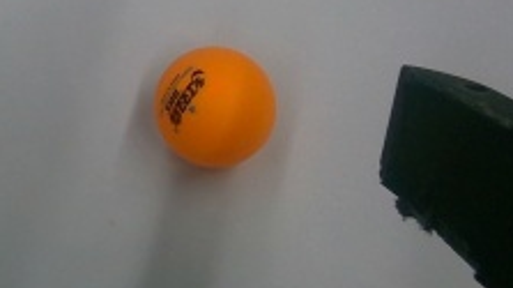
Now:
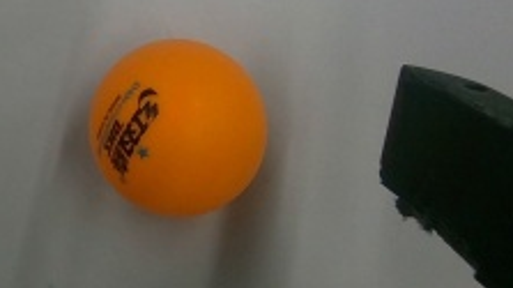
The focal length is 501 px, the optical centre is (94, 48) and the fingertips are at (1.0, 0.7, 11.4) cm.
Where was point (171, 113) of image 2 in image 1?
[213, 86]
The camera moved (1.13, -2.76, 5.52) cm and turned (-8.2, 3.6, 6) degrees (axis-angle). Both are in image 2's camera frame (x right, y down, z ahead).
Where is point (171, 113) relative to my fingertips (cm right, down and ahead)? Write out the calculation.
Match in image 1: (213, 86)
Lens distortion: small
Corrected for the turn = (213, 86) rotated by (8.2, -3.6, -6) degrees = (180, 3)
Disparity in y = 3 − 113 = -110 px
Pixels from centre = 3 − 48 = -45 px
Depth = (focal length × move down − pixels from centre × move ahead) / disparity = (501 × (-2.76) − (-45) × 5.52) / (-110) = (-1382.76 − (-248.4)) / (-110) = -1134.36 / (-110) = 10.3 cm
Right of the camera = (x − centre x) × depth / focal length = (171 − 94) × 10.3 / 501 = 1.6 cm
Down from the camera = (y − centre y) × depth / focal length = (113 − 48) × 10.3 / 501 = 1.3 cm
From the fingertips = (right, down, depth) − fingertips = (1.6, 1.3, 10.3) − (1.0, 0.7, 11.4) = (0.6, 0.6, -1.1) cm
Is that point where the fingertips would close? yes
